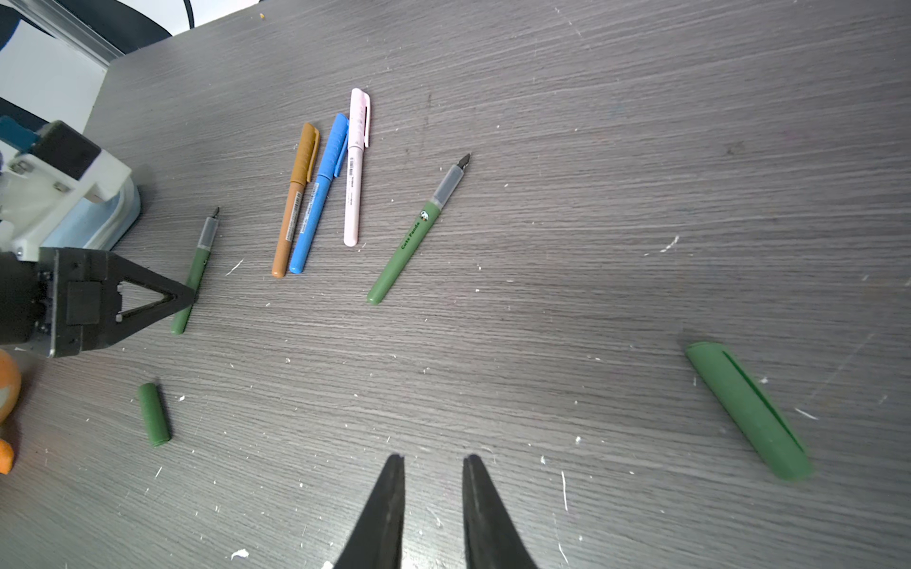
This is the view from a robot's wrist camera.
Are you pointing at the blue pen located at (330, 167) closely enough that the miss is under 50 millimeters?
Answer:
no
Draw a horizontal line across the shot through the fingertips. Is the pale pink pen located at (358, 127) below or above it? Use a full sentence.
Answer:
In the shot, the pale pink pen located at (358, 127) is above the fingertips.
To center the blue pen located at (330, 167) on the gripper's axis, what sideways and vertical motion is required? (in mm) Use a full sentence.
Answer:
It's 98 millimeters left and 51 millimeters up in the gripper's frame.
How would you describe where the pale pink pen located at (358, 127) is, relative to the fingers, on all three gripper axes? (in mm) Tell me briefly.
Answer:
72 millimeters left, 80 millimeters up and 244 millimeters forward, gripper frame.
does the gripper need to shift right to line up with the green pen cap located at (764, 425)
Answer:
yes
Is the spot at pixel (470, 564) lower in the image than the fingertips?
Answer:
Yes.
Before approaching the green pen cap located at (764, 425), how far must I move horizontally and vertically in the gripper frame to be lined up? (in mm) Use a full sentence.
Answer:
It's 139 millimeters right and 23 millimeters down in the gripper's frame.
